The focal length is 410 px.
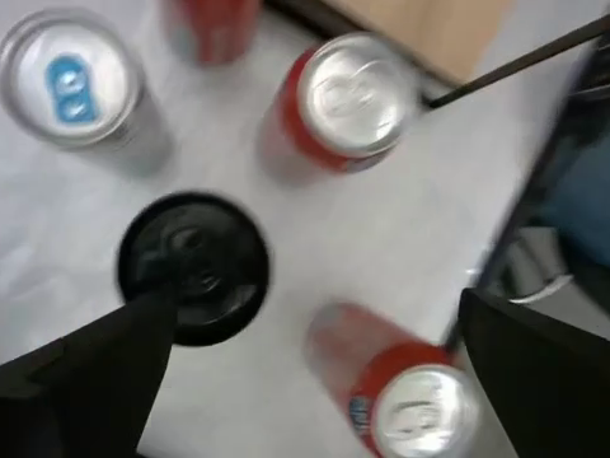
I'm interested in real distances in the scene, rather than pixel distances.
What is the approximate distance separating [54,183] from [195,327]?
19.2 cm

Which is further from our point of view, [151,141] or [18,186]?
[18,186]

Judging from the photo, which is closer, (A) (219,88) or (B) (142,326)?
(B) (142,326)

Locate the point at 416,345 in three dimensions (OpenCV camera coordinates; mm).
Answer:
(59, 63, 225)

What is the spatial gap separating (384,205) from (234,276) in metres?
0.203

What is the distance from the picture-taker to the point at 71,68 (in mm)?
150

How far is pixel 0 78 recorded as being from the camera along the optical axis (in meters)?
0.144

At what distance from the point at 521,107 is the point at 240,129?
0.787 ft

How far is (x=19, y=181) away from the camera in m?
0.267

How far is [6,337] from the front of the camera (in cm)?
27.0

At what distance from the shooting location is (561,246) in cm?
63.5

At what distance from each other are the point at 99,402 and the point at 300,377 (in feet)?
0.896

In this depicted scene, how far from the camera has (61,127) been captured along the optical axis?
150mm

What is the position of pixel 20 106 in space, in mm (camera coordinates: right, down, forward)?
(-106, -46, 146)

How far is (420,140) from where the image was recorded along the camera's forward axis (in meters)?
0.340

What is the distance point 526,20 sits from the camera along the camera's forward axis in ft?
1.170

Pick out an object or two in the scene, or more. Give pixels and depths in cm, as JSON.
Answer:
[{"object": "black can", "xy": [195, 269], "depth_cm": 15.3}]

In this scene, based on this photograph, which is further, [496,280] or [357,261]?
[496,280]
